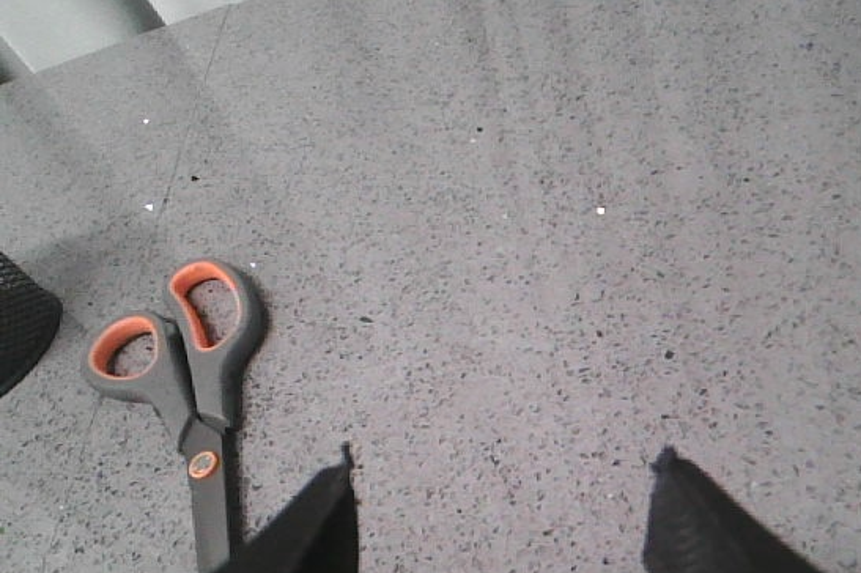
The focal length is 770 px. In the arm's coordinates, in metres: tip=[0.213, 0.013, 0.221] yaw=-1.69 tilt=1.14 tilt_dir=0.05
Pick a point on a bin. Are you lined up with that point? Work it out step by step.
Bin: at (19, 318)
Spot straight below the gripper: below the picture
Gap right in the picture ≈ -0.270 m
Gap up in the picture ≈ 0.195 m
Picture right, in the arm's axes = (cos(yaw), sin(yaw)) = (cos(-1.69), sin(-1.69)) = (-0.119, -0.993)
Picture up, in the arm's axes = (-sin(yaw), cos(yaw)) = (0.993, -0.119)
Move = gap right · picture right + gap up · picture up = -0.270 · (-0.119, -0.993) + 0.195 · (0.993, -0.119) = (0.226, 0.245) m
Target = tip + move = (0.213, 0.013) + (0.226, 0.245) = (0.439, 0.258) m
Distance to move = √(0.226² + 0.245²) = 0.333 m
Lined up (within 0.02 m)? 0.333 ≥ 0.02, so no
